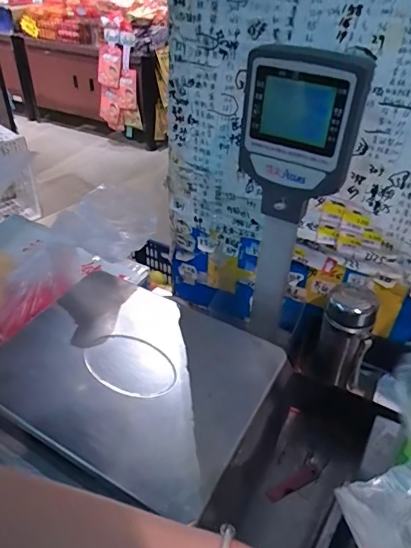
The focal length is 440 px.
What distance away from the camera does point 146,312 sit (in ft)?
2.178

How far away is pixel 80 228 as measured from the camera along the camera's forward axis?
2.256ft

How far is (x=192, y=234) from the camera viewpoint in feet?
2.561

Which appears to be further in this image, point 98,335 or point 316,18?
point 98,335

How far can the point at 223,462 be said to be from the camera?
1.575 ft

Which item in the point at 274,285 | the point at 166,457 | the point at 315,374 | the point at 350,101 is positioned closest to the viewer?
the point at 350,101

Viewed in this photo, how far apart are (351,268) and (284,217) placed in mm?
207

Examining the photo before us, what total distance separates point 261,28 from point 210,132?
158 millimetres

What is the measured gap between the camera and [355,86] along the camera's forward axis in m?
0.418

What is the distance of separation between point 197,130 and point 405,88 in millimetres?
284

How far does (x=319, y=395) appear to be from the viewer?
2.339 ft

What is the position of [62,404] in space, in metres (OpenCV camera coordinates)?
(-0.170, 0.155, 0.532)

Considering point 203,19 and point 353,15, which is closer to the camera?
point 353,15

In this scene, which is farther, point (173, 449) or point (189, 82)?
point (189, 82)

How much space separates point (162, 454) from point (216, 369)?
0.442ft

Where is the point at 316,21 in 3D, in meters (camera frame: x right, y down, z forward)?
(0.128, -0.292, 0.506)

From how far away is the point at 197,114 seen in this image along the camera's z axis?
0.645 meters

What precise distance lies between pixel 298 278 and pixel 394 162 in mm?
246

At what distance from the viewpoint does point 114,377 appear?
0.565 m

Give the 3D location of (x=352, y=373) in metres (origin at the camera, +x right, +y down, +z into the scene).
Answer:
(0.227, 0.153, 0.694)

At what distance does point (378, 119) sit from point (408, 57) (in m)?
0.075

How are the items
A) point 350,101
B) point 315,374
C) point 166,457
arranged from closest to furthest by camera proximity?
point 350,101 < point 166,457 < point 315,374

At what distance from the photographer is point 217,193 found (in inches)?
27.72
